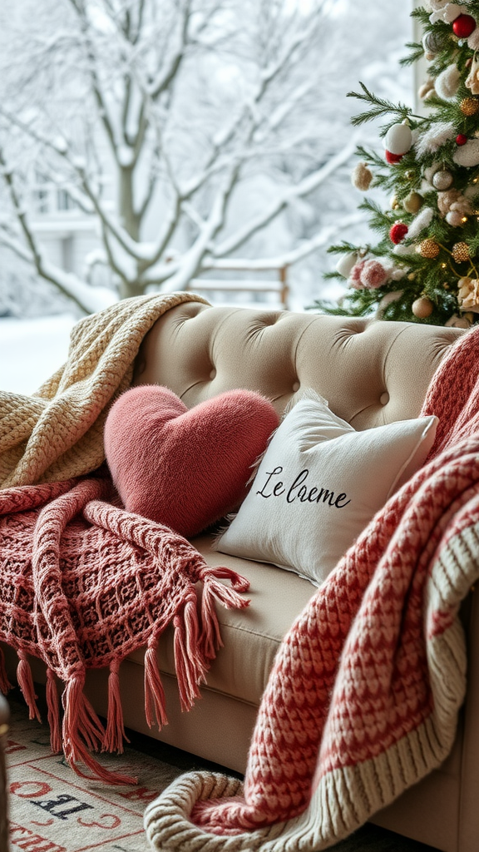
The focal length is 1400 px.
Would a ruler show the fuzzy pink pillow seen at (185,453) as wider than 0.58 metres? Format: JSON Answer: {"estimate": false}
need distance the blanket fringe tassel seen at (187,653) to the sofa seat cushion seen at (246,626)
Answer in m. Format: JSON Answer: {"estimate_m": 0.13}
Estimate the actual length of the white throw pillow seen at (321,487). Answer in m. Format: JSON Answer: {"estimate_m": 0.50}
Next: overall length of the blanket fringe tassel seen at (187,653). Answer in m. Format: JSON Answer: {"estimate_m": 0.22}
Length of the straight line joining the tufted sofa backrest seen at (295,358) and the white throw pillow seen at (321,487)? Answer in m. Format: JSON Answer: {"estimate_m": 0.56}
